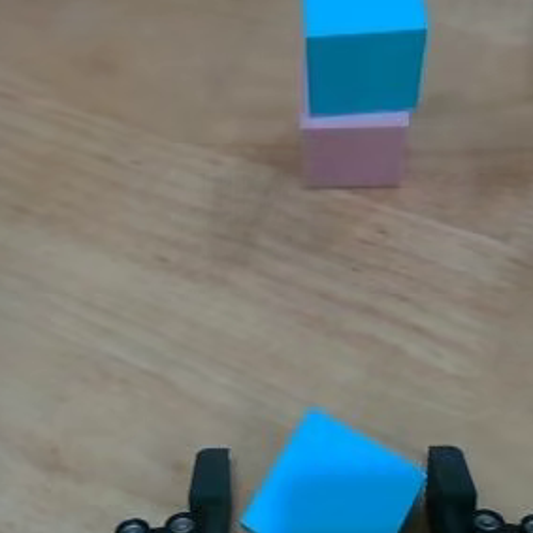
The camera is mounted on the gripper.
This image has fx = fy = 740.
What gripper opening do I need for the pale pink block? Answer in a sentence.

Measured across, the pale pink block comes to 2.9 centimeters.

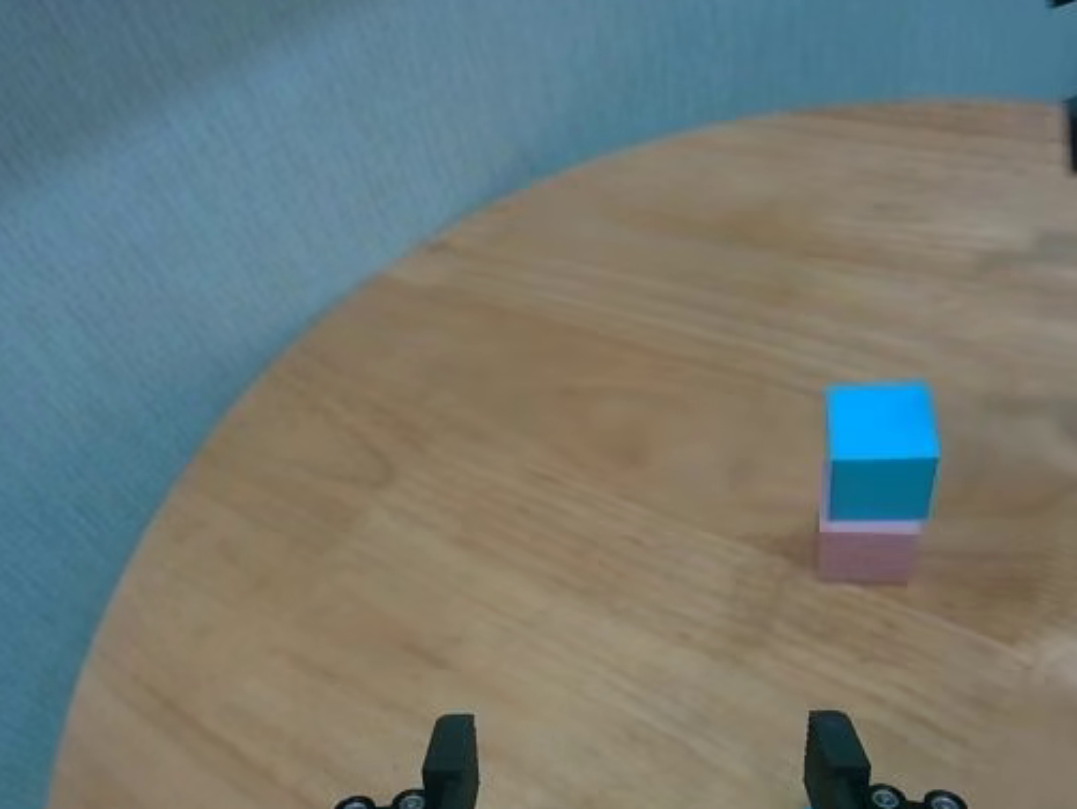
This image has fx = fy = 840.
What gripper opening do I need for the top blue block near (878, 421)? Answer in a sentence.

Measured across, the top blue block near (878, 421) comes to 3.0 centimeters.

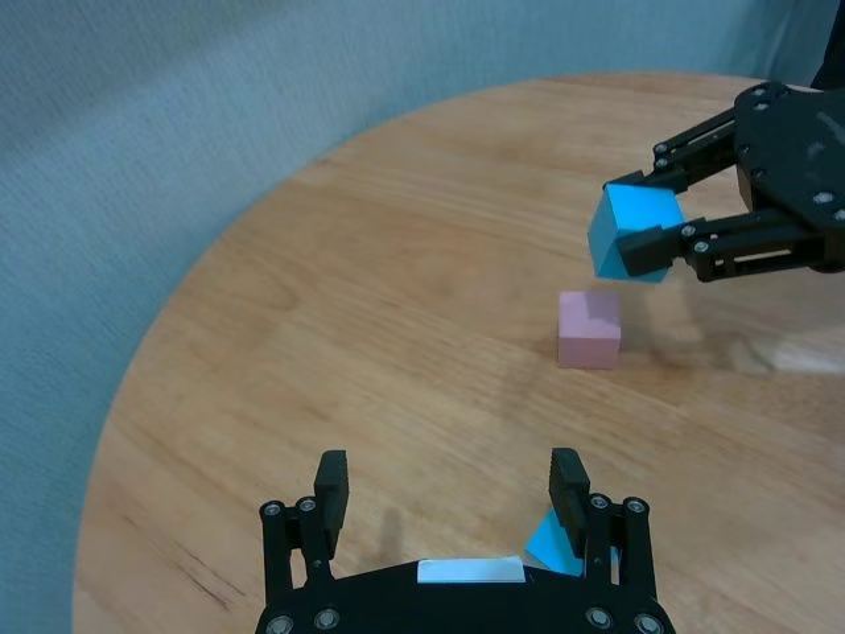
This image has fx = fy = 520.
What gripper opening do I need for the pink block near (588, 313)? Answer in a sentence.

Measured across, the pink block near (588, 313) comes to 3.0 centimeters.

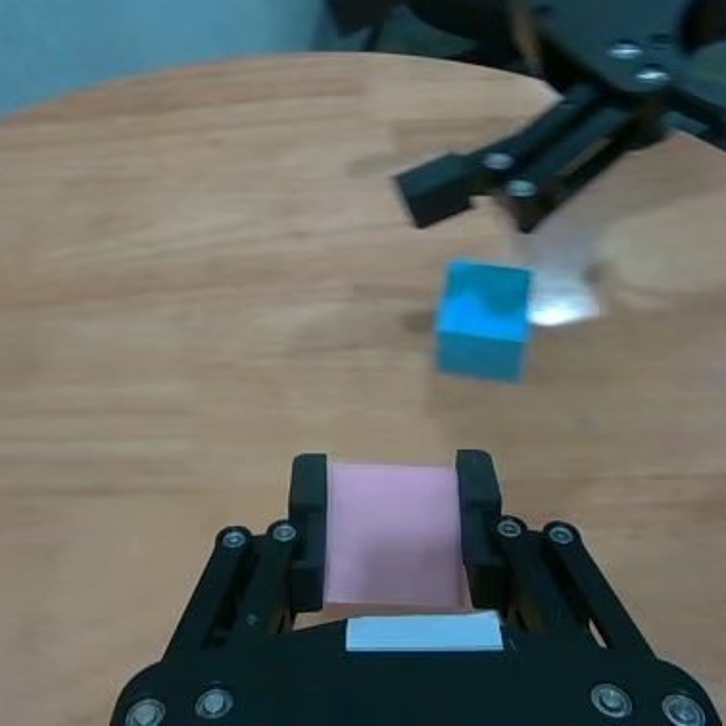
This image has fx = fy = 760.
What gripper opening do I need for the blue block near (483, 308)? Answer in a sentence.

Measured across, the blue block near (483, 308) comes to 3.1 centimeters.

